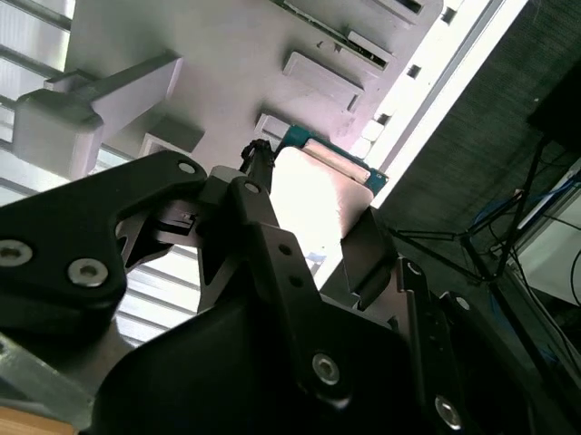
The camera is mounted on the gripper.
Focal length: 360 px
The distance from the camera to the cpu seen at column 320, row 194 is 14.3 centimeters.
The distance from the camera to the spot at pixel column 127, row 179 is 9.0 centimeters.
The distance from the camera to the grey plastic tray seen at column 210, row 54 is 25.3 centimeters.
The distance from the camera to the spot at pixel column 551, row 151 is 114.5 centimeters.
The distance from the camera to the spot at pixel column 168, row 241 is 10.3 centimeters.
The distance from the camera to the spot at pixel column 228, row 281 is 9.3 centimeters.
